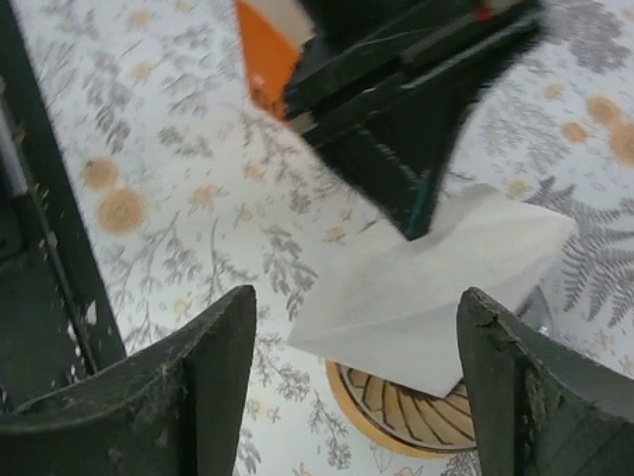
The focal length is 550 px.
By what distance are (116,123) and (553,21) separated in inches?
16.60

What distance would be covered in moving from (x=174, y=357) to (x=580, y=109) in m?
0.491

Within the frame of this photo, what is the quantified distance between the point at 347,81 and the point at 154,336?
0.997ft

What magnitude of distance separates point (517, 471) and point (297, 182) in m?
0.389

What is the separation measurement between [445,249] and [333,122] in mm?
92

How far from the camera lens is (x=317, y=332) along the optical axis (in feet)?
0.826

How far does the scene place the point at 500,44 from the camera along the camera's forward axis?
0.178 m

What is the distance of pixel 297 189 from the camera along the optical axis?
46.7cm

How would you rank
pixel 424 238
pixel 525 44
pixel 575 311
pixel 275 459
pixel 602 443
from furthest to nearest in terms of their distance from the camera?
pixel 575 311 → pixel 275 459 → pixel 424 238 → pixel 525 44 → pixel 602 443

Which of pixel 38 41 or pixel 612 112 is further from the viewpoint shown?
pixel 38 41

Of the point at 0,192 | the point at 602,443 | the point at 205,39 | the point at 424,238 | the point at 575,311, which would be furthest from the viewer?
the point at 205,39

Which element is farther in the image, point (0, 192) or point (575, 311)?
point (0, 192)

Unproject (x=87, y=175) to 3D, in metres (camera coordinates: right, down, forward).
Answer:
(-0.191, -0.052, 0.475)

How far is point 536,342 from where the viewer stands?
10.0 cm

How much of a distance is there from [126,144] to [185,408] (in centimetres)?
42.9

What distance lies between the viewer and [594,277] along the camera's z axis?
1.427 ft

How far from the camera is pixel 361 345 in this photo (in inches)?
10.01

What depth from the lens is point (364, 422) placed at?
25.6cm

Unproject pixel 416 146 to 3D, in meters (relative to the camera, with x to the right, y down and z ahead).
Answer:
(0.041, -0.037, 0.222)

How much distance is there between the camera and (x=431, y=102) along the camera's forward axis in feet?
0.675

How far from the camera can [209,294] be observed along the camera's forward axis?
44.0cm

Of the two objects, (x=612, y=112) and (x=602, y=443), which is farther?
(x=612, y=112)

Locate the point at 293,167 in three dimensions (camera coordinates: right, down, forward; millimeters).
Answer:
(-20, -61, 474)
